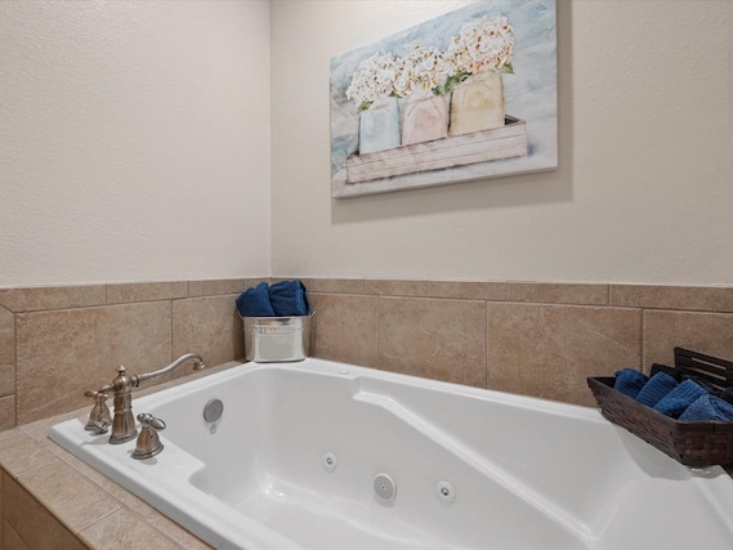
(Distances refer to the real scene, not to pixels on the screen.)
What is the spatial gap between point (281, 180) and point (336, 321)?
2.27 ft

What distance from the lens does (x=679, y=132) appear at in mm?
929

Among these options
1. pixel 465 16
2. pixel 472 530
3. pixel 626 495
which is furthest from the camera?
pixel 465 16

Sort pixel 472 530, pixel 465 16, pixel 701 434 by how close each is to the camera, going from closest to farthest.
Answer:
pixel 701 434
pixel 472 530
pixel 465 16

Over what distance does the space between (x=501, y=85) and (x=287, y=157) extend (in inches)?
35.4

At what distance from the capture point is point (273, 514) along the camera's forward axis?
1105 mm

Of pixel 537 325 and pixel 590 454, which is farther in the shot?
pixel 537 325

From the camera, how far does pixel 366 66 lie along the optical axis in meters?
1.34

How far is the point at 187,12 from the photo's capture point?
1.26m

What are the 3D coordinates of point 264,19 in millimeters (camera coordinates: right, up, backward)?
(-464, 1159, -1583)

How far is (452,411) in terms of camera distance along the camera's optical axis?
1.05m

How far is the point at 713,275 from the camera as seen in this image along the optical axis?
90cm

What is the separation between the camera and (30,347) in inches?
34.3

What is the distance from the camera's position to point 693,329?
0.90 metres

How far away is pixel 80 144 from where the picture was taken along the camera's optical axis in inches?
38.4

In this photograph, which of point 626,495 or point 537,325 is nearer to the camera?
point 626,495

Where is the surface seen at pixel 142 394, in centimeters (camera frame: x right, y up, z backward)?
(-67, -36, -103)

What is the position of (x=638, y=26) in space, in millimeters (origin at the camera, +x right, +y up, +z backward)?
(722, 662, -964)

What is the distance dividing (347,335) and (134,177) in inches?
36.0

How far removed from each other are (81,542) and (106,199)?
900mm

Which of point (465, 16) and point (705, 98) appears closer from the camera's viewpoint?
point (705, 98)

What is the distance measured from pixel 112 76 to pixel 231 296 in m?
0.82

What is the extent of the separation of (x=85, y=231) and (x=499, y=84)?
131 centimetres
